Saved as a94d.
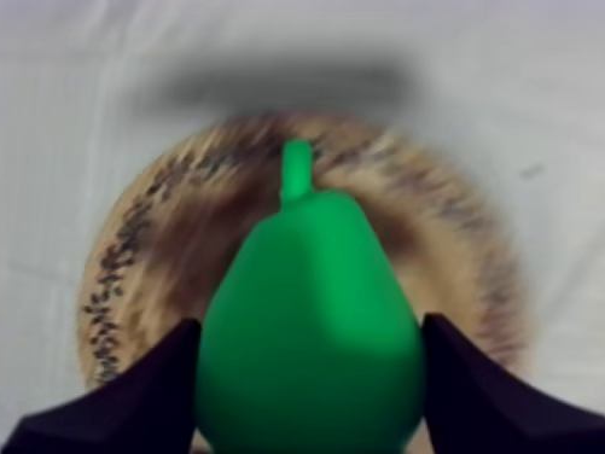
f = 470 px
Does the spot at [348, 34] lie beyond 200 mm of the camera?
yes

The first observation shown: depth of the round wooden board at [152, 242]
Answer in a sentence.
It's about 295 mm away.

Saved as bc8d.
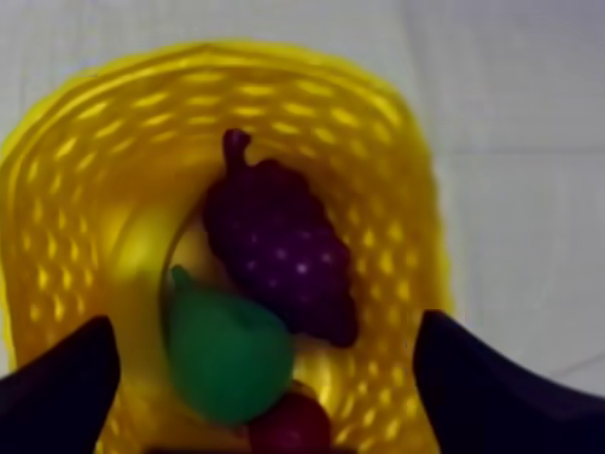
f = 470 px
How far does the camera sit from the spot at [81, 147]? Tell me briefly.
Looks like 203 mm.

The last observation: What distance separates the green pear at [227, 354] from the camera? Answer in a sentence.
Its depth is about 203 mm.

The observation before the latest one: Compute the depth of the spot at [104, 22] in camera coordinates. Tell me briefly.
Roughly 290 mm.

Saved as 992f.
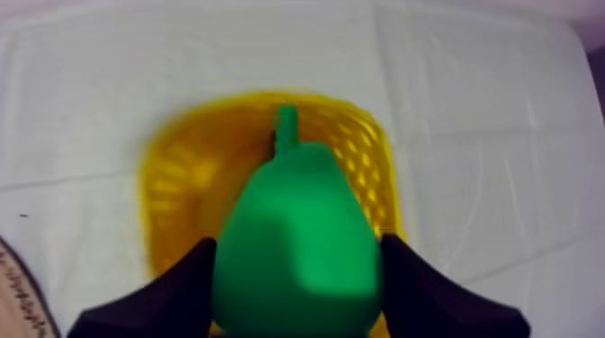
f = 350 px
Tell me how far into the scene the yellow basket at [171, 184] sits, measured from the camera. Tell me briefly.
Somewhere near 250 mm.

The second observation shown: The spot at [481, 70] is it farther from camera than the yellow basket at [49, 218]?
yes

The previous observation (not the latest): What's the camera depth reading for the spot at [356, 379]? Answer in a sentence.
I'd estimate 259 mm.

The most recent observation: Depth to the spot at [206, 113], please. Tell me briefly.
Roughly 224 mm.

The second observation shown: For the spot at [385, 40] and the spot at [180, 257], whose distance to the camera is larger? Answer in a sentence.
I think the spot at [385, 40].

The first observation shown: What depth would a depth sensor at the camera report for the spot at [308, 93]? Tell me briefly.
Somewhere near 285 mm.

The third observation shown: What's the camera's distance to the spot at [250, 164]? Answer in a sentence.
It's about 308 mm away.

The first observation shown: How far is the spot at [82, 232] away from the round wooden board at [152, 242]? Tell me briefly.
Close to 58 mm.

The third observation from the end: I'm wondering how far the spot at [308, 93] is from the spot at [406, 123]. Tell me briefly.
Close to 64 mm.

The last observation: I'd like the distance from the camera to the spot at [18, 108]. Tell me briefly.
277 mm from the camera.

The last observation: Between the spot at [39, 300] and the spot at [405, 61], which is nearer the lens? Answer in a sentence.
The spot at [39, 300] is closest.

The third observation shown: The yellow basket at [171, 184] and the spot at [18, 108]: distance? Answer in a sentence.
My estimate is 228 mm.

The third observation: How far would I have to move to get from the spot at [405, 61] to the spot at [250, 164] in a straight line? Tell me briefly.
Estimated: 219 mm.

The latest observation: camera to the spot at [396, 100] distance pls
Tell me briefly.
Looks like 375 mm.

